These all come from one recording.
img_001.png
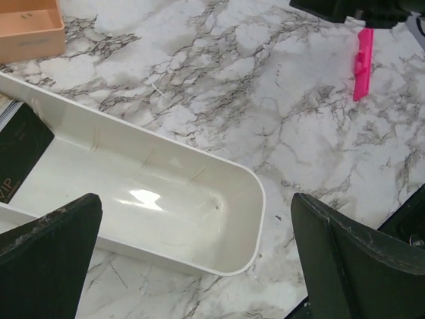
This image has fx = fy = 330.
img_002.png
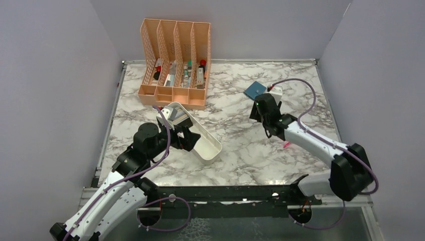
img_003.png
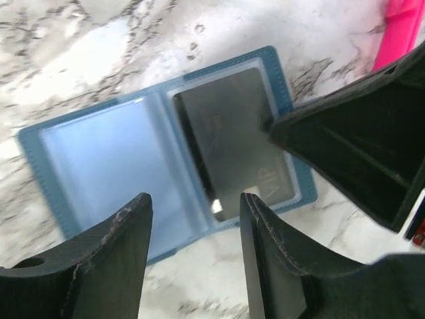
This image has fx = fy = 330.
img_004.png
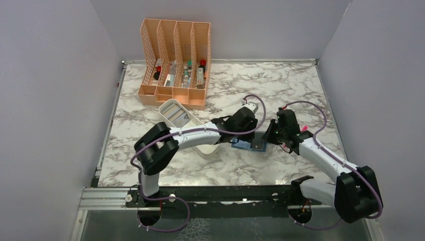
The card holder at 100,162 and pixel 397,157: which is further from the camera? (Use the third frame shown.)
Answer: the card holder at 100,162
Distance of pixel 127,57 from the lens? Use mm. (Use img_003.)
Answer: Approximately 195 mm.
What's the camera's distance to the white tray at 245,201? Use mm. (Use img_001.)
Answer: 337 mm.
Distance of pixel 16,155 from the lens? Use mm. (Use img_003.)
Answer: The depth is 182 mm.
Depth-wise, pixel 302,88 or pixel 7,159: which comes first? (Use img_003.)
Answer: Closer: pixel 7,159
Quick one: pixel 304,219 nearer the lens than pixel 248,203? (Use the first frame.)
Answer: Yes
